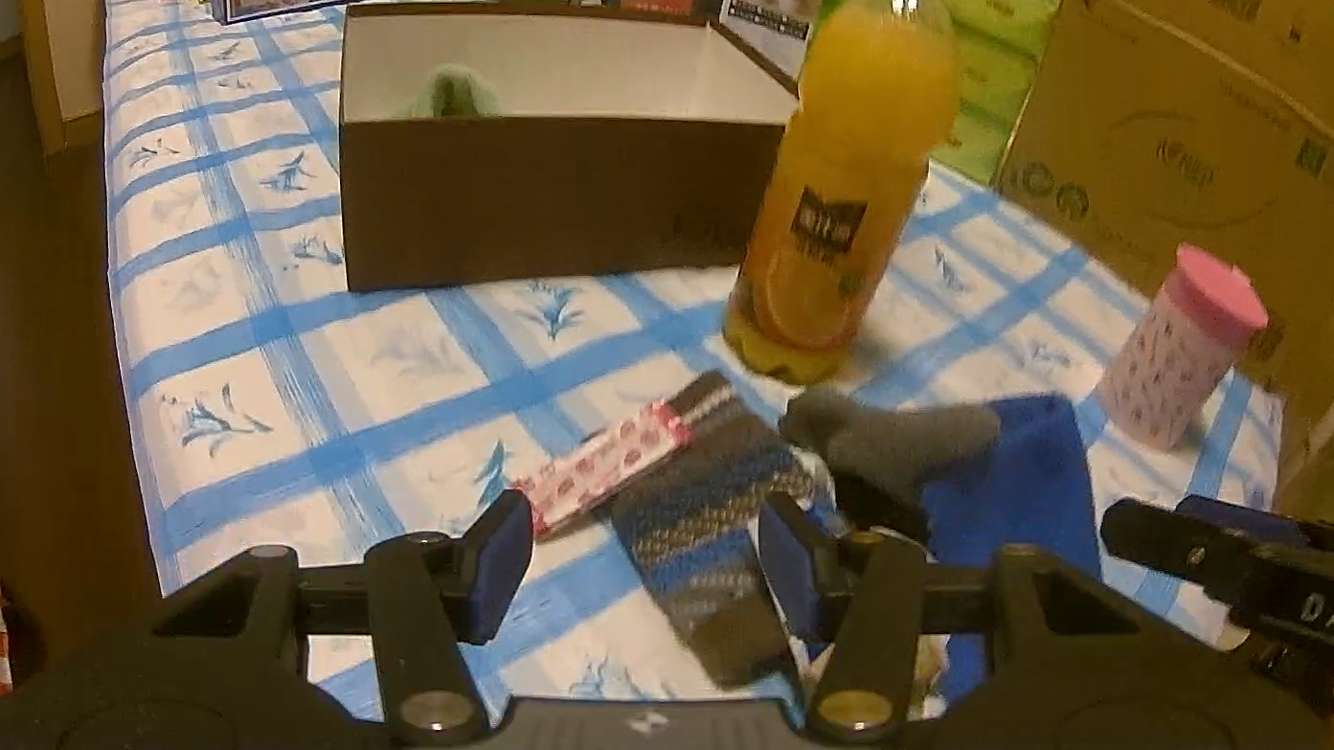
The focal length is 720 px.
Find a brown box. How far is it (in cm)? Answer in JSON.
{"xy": [631, 142], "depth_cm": 42.4}
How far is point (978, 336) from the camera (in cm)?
51.8
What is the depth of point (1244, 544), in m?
0.132
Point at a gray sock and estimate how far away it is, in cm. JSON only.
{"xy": [887, 449], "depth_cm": 32.5}
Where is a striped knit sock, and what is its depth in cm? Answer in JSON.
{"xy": [685, 513], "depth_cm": 32.1}
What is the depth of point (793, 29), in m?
0.825
